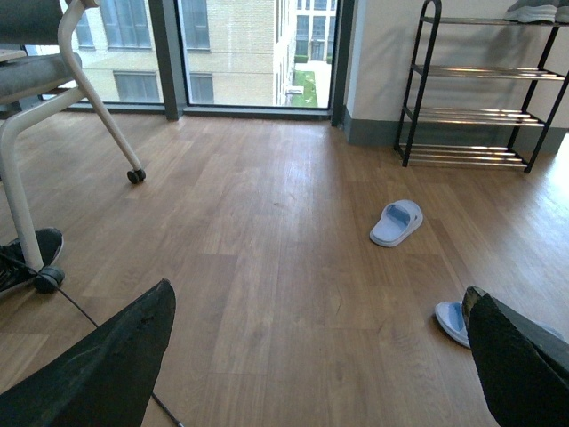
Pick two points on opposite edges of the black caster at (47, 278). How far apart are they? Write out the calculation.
Real size ≈ 5.1 cm
Edges: (40, 271), (57, 288)
Size in pixels = √((57 − 40)² + (288 − 271)²) = 24 px
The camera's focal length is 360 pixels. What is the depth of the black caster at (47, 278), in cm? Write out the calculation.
Distance = focal length × real size ÷ size in pixels = 360 × 5.1 ÷ 24 = 76.5 cm
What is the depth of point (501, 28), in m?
1.314
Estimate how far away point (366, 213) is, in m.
1.063
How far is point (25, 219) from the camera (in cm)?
73.8
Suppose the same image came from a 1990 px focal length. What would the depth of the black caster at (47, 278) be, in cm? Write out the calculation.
Distance = focal length × real size ÷ size in pixels = 1990 × 5.1 ÷ 24 = 422.9 cm
